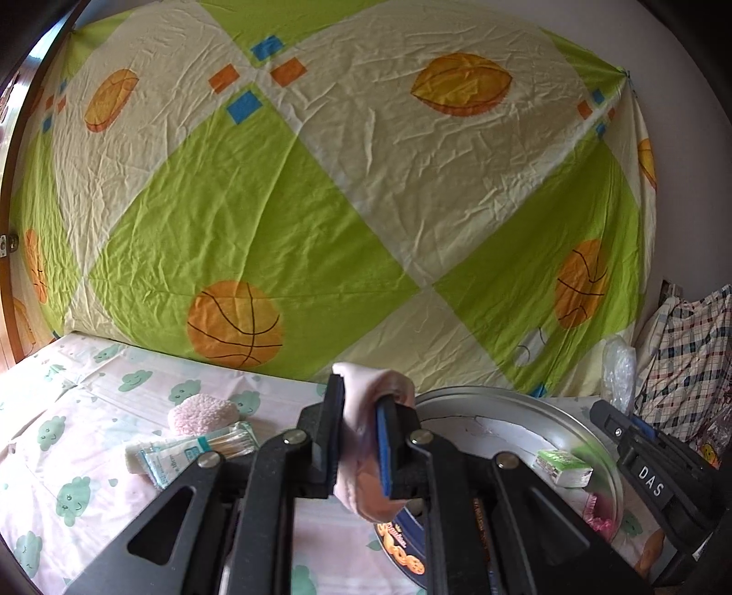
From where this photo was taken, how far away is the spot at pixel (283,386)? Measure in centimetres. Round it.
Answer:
~39 centimetres
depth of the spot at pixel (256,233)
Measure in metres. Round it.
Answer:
~0.31 metres
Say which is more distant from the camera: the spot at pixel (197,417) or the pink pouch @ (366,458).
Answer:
the spot at pixel (197,417)
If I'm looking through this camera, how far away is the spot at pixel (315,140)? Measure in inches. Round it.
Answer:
~11 inches
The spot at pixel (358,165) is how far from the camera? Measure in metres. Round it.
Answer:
~0.29 metres
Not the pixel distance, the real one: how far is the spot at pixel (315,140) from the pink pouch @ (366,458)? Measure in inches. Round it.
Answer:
~13 inches
